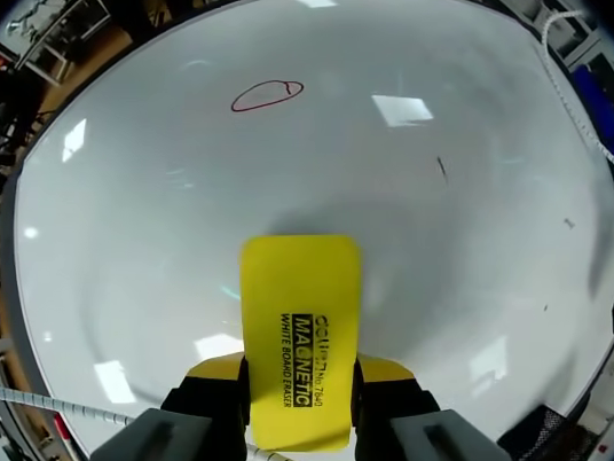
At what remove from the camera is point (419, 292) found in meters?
0.12

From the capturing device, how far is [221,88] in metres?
0.14

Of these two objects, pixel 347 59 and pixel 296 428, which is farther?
pixel 347 59

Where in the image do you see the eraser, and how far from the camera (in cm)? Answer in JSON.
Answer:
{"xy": [299, 305], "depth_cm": 8.5}

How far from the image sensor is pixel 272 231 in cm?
12.5

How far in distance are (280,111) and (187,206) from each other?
0.08 m

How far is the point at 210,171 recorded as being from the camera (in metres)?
0.13

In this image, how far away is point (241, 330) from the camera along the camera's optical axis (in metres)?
0.12

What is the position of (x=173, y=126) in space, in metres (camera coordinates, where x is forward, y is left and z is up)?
(0.136, 0.090, 0.073)

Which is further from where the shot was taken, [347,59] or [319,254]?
[347,59]

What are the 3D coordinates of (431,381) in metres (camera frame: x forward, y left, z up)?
(0.110, -0.076, -0.088)

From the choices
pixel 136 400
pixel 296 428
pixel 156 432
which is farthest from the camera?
pixel 136 400

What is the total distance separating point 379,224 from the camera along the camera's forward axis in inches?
4.86

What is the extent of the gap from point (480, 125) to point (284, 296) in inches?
6.95

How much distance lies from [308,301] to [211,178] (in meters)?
0.09

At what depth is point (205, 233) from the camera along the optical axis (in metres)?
0.12

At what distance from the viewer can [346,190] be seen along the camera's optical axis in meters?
0.13

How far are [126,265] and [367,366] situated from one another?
0.15 meters
